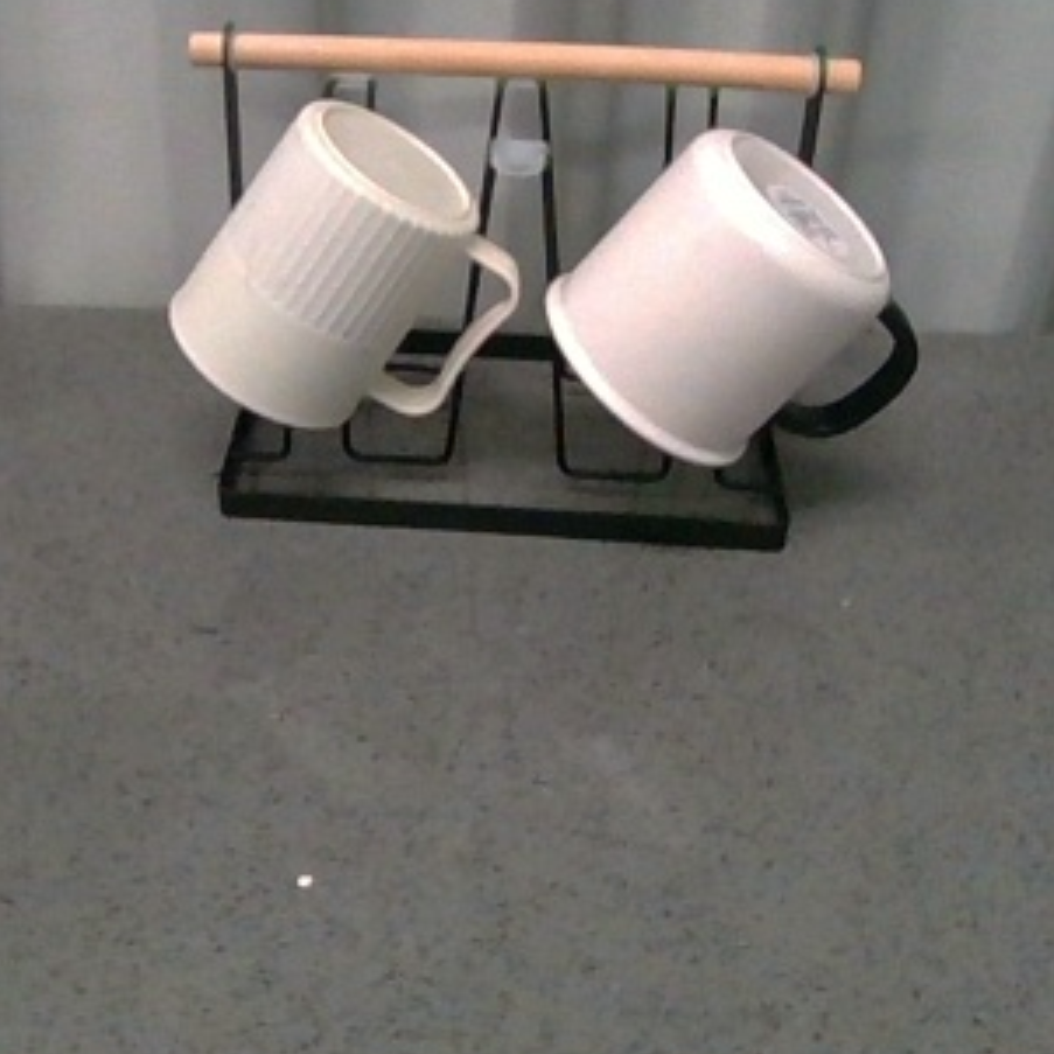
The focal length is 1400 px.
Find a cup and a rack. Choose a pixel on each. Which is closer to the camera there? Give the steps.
Cup: pixel (295, 313), depth: about 48.9 cm
Rack: pixel (519, 456), depth: about 59.4 cm
Comparison: 48.9 < 59.4
Closer to the camera: cup
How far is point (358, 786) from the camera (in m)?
0.445
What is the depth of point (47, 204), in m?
0.695
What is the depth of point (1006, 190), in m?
0.659
